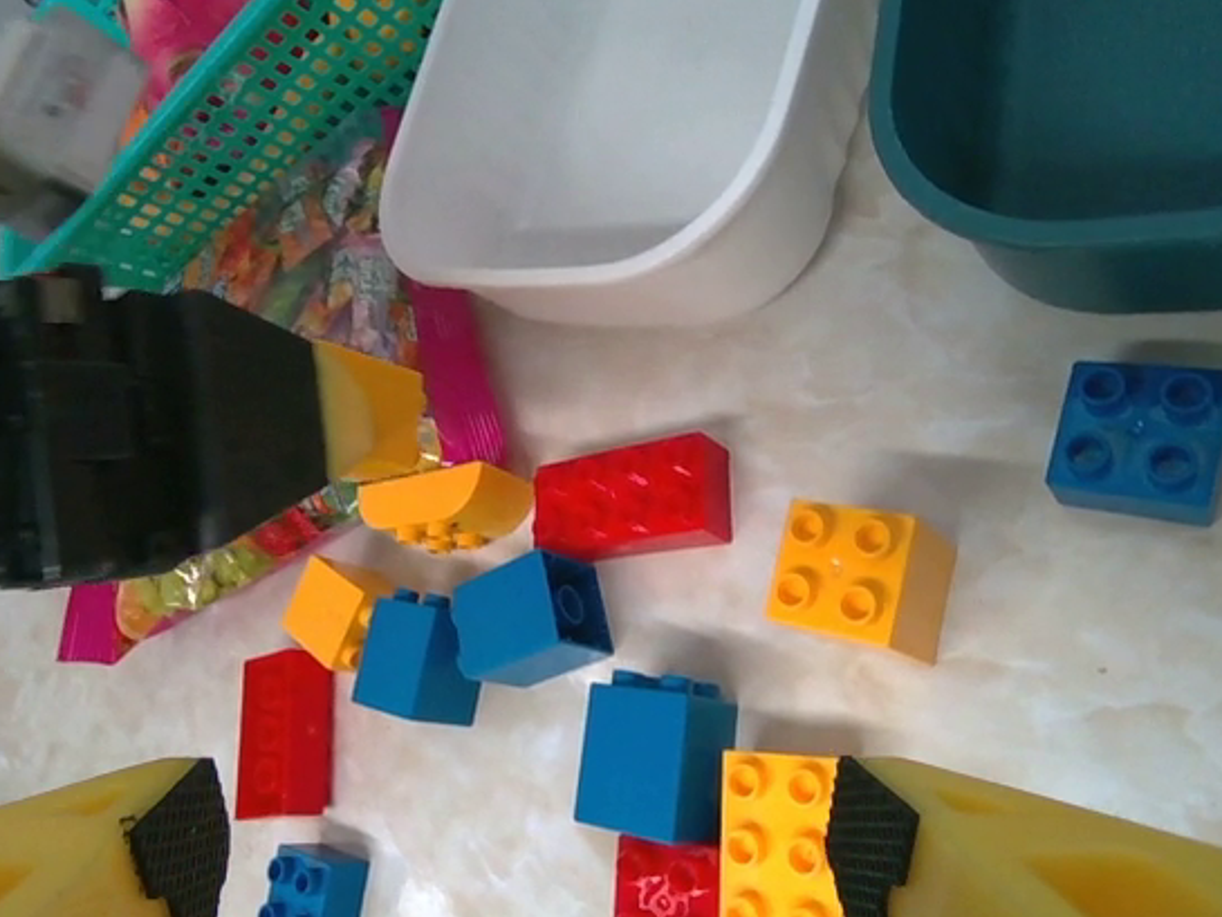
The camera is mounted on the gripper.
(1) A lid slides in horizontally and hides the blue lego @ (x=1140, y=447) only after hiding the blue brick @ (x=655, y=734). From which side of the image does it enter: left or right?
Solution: left
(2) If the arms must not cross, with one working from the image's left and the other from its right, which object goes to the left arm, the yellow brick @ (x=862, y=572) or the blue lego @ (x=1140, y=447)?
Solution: the yellow brick
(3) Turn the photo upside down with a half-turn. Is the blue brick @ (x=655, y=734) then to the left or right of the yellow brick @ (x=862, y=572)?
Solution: right
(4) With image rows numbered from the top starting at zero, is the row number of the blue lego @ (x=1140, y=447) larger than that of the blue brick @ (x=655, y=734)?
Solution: no
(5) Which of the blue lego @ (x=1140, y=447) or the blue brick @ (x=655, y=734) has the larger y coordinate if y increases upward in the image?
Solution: the blue lego
